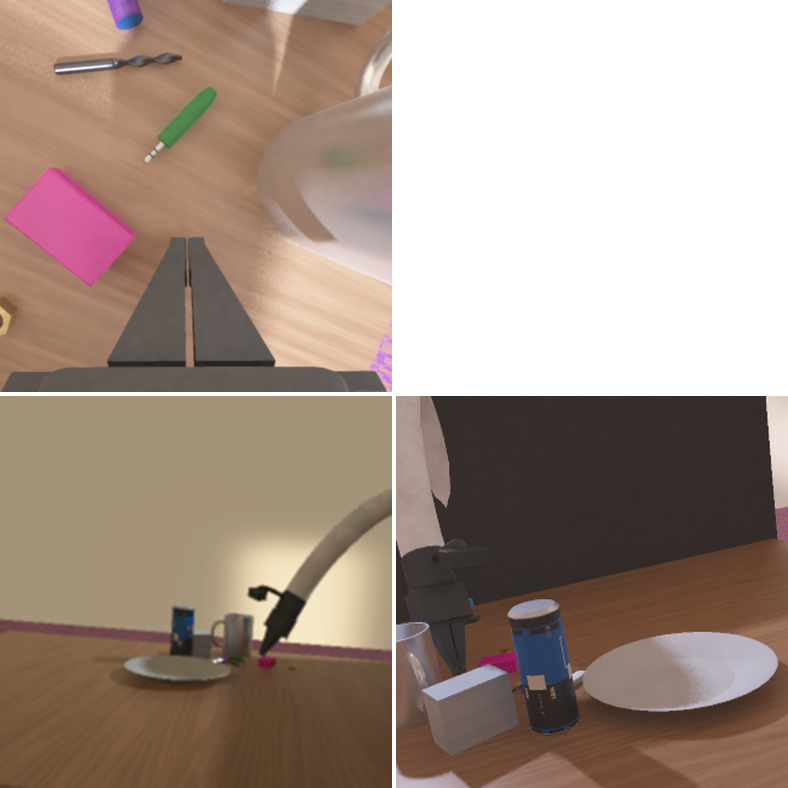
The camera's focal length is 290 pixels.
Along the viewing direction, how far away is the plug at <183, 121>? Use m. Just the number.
0.147
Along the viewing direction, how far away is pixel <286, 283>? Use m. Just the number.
0.173
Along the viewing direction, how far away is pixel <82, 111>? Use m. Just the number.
0.146
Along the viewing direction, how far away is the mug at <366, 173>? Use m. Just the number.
0.088
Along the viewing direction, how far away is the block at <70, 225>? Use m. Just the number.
0.130
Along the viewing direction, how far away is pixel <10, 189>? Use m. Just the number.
0.141
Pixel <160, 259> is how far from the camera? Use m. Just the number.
0.158
